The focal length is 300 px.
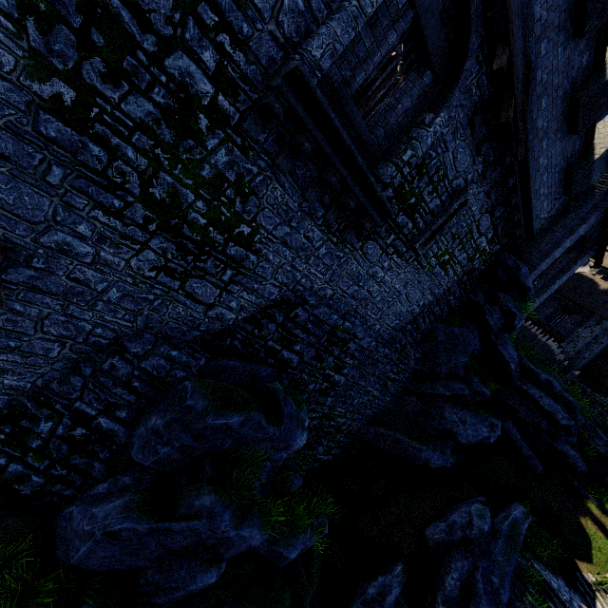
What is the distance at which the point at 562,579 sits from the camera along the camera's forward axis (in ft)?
43.7

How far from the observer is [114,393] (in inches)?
277

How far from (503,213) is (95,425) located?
14337 millimetres

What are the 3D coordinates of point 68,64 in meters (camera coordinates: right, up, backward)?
(-3.19, 3.25, -4.12)

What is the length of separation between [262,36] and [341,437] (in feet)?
46.2

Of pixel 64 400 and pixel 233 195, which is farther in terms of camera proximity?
pixel 64 400

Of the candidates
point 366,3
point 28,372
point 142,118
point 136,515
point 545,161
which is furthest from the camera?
point 545,161

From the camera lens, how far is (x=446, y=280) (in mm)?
12203

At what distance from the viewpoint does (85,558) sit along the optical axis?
6035 mm

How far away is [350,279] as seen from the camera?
9438 mm

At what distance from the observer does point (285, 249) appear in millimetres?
7613

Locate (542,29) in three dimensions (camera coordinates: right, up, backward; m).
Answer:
(5.40, 6.19, -6.87)

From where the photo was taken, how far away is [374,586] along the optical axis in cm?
1149

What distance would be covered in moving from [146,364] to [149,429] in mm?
1448

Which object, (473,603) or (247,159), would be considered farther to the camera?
(473,603)

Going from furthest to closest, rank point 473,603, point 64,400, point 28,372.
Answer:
point 473,603 > point 64,400 > point 28,372

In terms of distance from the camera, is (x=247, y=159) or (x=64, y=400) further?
(x=64, y=400)

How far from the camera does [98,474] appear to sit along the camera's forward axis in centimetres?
709

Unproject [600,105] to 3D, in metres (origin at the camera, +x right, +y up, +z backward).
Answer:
(8.51, 5.68, -8.72)

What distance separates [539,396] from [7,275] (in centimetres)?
2026

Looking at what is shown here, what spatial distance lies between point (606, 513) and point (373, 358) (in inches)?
635

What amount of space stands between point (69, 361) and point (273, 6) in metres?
7.78

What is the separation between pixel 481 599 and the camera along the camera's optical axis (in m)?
10.5
